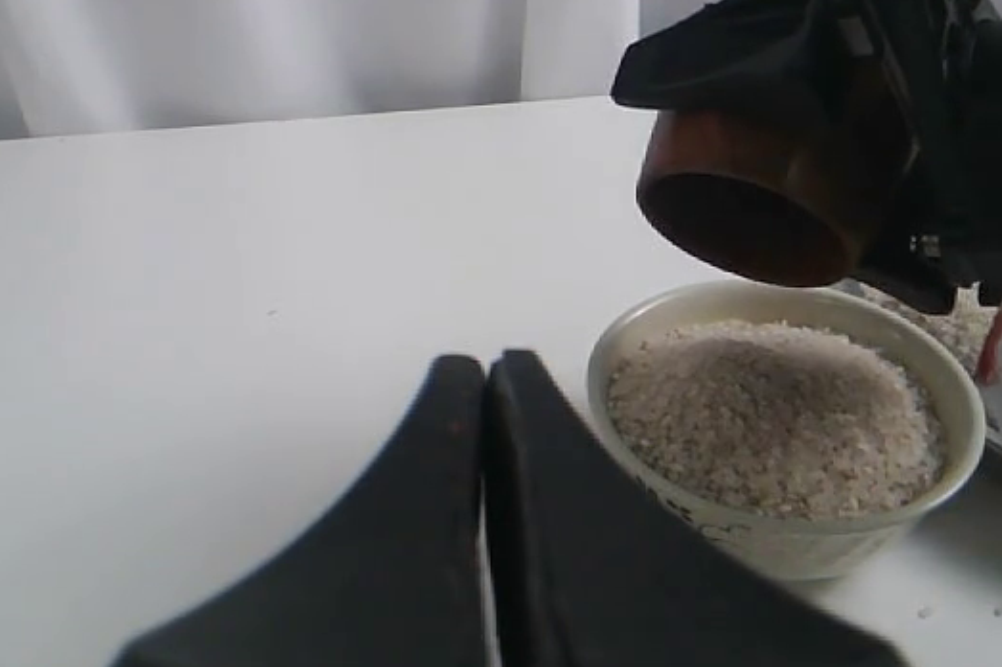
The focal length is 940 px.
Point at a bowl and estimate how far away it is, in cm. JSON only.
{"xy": [780, 547], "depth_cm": 28.2}
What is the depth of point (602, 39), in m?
0.673
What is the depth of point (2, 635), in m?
0.328
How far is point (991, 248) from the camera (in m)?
0.233
